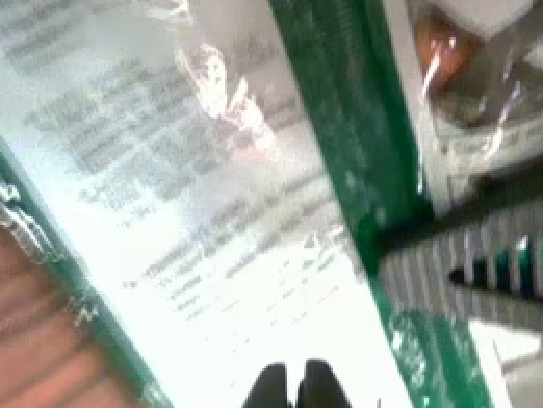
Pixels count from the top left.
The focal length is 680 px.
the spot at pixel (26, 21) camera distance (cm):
10.6
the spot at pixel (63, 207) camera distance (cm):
12.0
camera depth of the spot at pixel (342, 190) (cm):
14.3
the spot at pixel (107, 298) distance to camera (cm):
13.1
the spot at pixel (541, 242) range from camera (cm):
14.1
